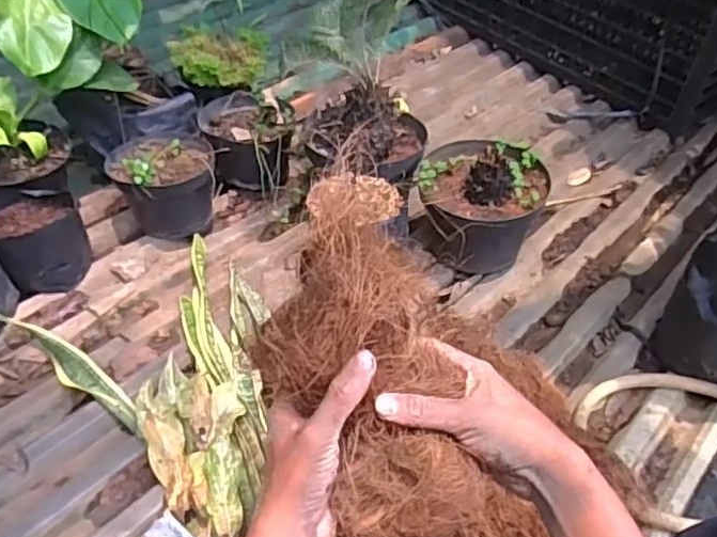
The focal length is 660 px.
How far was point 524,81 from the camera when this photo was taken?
1608 millimetres

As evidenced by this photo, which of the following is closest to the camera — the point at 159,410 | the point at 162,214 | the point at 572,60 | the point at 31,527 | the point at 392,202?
the point at 31,527

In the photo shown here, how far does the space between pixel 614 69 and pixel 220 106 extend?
0.891 metres

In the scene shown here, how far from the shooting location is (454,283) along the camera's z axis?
3.531 feet

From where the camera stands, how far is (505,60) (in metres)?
1.692

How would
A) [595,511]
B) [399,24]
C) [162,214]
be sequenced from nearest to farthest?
[595,511]
[162,214]
[399,24]

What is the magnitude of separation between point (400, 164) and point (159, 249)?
1.400 feet

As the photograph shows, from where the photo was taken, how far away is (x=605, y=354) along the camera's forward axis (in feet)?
3.243

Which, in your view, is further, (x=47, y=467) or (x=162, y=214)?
(x=162, y=214)

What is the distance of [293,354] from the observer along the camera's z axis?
1.321 feet

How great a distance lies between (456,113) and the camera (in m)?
1.506

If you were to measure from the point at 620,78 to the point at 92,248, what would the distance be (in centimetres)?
116.7

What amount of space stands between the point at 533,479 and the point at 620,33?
1.331 metres

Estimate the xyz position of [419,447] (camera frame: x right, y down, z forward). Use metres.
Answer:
(0.041, 0.119, 0.429)

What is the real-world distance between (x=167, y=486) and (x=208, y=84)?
745 mm

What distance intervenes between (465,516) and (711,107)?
1.236 m

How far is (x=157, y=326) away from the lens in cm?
100.8

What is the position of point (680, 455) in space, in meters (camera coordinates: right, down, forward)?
(0.440, 0.256, 0.861)

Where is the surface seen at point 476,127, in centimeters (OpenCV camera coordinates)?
(26.5, -31.4, 147.5)

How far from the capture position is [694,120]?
143.8 centimetres

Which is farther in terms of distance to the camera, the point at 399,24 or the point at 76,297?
the point at 399,24

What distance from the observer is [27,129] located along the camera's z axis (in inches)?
43.21

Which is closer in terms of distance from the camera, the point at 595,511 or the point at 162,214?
the point at 595,511
